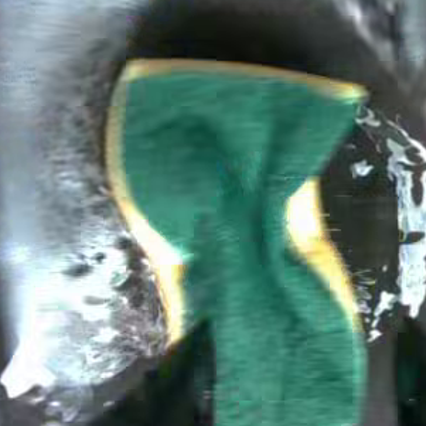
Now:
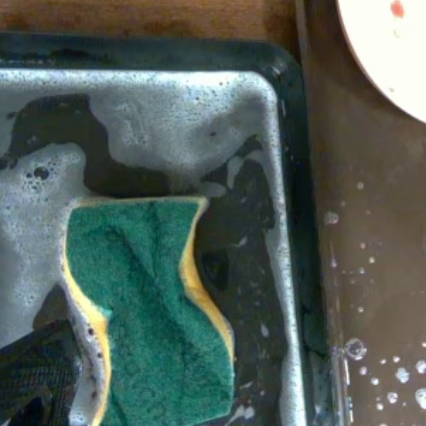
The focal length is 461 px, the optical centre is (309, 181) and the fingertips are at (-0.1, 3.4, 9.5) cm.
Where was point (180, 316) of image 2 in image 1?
[287, 277]
